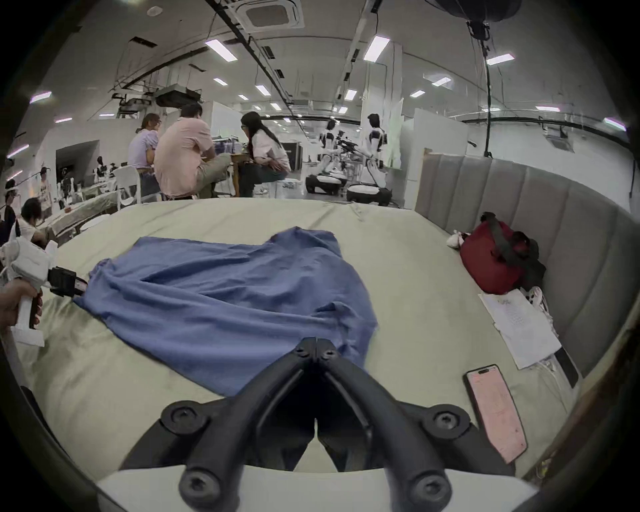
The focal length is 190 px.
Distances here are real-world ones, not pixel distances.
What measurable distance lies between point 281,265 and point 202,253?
0.20m

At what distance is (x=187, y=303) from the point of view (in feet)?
0.79

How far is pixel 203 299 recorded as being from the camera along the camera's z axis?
25.3 centimetres

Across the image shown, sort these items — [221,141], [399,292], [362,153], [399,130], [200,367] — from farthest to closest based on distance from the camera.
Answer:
1. [399,130]
2. [362,153]
3. [221,141]
4. [399,292]
5. [200,367]

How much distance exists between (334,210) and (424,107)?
765.1 cm

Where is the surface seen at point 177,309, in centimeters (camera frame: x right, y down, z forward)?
(-22.0, 8.3, 23.2)

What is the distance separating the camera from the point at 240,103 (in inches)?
223.31

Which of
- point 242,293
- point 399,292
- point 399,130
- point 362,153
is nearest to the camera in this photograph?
point 242,293

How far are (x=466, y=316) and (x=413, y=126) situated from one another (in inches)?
121.67

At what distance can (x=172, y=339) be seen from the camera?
0.625ft

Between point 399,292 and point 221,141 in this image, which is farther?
point 221,141

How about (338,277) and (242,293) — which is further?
(338,277)

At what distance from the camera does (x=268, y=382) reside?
0.216ft

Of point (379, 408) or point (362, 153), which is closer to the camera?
point (379, 408)

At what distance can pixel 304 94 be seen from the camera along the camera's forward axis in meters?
5.88

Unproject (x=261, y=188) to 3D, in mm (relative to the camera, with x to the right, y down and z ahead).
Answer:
(-689, -794, 2065)

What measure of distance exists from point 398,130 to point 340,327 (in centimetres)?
383.1

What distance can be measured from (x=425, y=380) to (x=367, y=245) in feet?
1.25

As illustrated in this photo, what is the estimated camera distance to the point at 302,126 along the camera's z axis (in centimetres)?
652.1

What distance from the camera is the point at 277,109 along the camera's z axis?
6149 millimetres

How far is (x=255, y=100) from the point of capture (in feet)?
18.66

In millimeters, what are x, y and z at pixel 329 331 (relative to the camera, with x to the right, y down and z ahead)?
(12, 99, 237)

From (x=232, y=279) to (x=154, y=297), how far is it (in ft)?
0.49
